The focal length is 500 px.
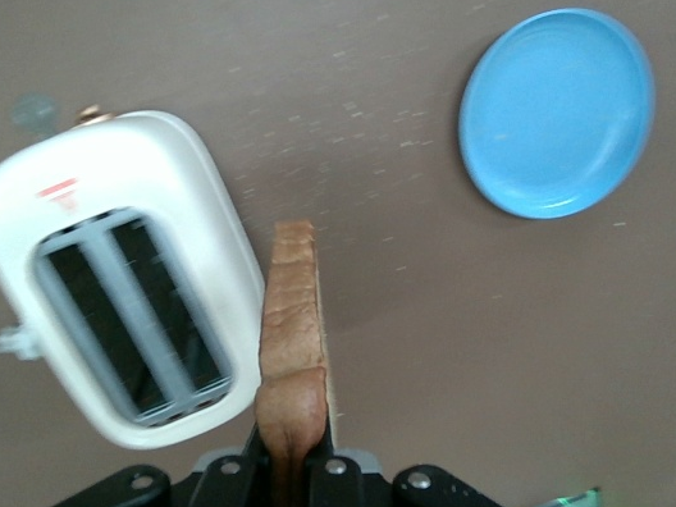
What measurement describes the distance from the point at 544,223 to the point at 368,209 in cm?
19.9

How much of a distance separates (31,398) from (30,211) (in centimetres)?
28.9

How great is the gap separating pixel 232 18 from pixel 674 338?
0.63 meters

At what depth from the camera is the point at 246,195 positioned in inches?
18.38

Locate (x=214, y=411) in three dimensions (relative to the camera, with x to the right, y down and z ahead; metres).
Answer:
(-0.085, 0.108, 0.341)

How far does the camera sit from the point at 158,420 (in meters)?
0.34

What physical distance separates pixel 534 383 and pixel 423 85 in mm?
375

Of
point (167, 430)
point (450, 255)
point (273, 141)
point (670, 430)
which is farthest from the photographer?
point (670, 430)

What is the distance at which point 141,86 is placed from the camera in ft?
1.38

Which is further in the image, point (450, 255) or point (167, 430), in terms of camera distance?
point (450, 255)

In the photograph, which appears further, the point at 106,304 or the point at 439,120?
the point at 439,120

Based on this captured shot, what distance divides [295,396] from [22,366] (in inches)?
17.76

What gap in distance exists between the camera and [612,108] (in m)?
0.50

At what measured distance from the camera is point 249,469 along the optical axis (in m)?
0.12

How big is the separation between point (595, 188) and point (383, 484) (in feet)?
1.60

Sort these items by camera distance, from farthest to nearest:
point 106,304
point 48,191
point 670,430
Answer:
point 670,430 > point 106,304 > point 48,191

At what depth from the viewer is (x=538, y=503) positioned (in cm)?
66.3

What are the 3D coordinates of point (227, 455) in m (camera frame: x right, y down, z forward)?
(-0.027, 0.050, 0.123)

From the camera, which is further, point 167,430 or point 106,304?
point 167,430

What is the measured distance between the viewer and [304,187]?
1.559 ft

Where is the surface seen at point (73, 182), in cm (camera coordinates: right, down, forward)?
(-15.3, -4.1, 28.1)

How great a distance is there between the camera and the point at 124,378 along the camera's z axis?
1.075ft

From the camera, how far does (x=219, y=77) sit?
0.43m
